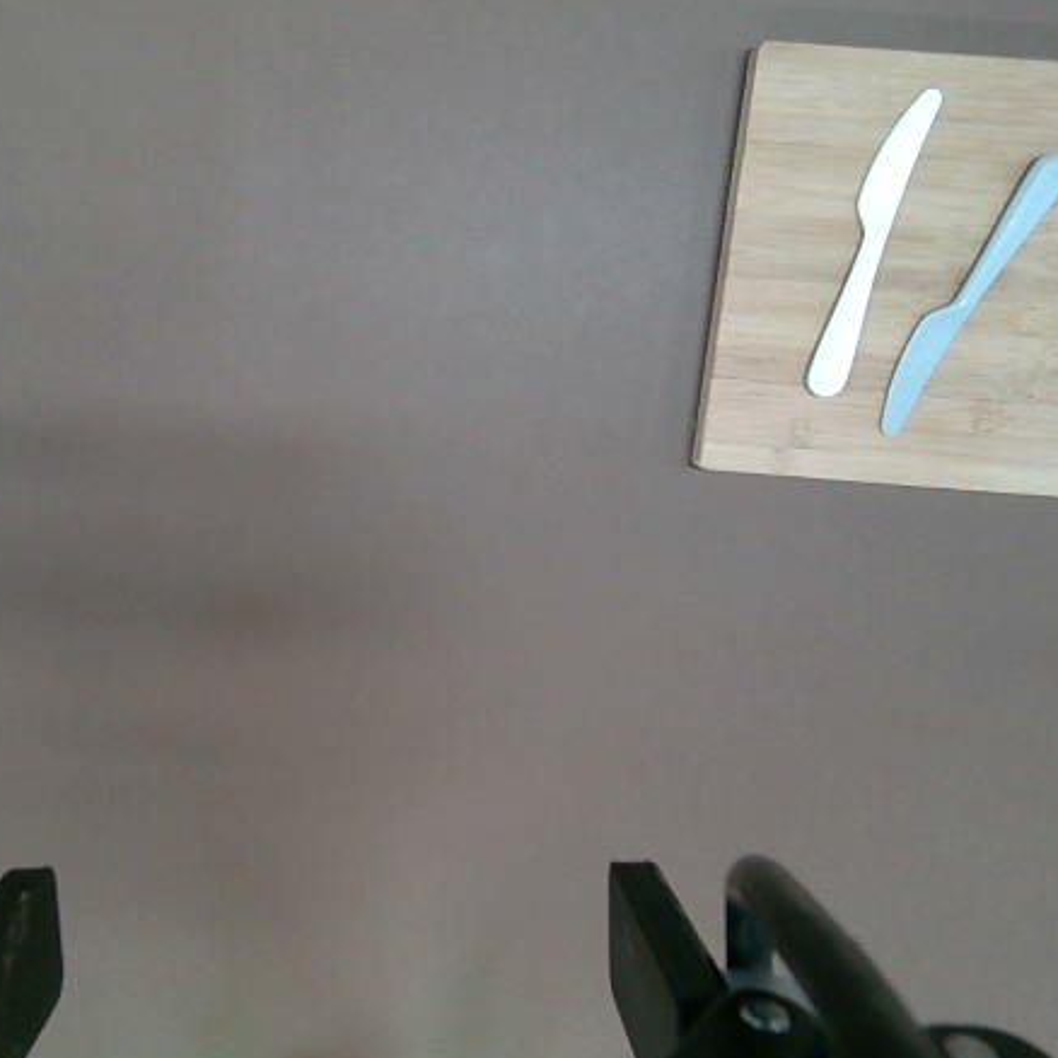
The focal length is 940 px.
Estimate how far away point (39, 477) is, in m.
0.58
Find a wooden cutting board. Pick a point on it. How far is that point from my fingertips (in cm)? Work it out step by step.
Where the fingertips would meet: pixel (333, 878), depth ≈ 16.4 cm
Wooden cutting board: pixel (1030, 411), depth ≈ 55.8 cm
Ahead = object depth - fingertip depth = 55.8 - 16.4 = 39.4 cm
Right of the fingertips ≈ 39.4 cm
Down from the fingertips ≈ -13.6 cm
Total distance = √(ahead² + right² + down²) = √(39.4² + 39.4² + (-13.6)²) = 57.4 cm
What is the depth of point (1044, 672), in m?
0.60
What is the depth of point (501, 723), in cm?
61.5
